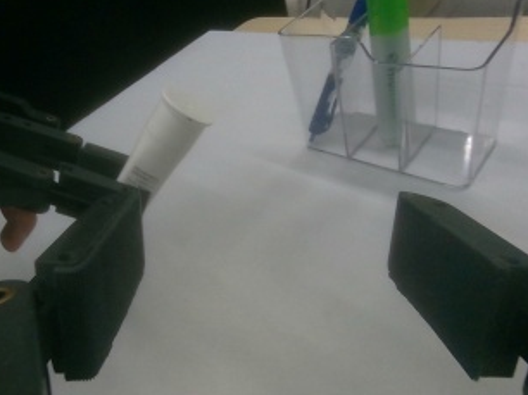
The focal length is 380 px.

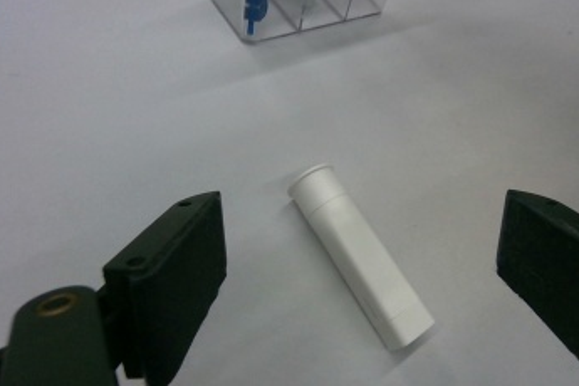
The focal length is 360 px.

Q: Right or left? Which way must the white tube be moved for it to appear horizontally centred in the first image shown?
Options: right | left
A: right
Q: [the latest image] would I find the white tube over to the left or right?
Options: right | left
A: right
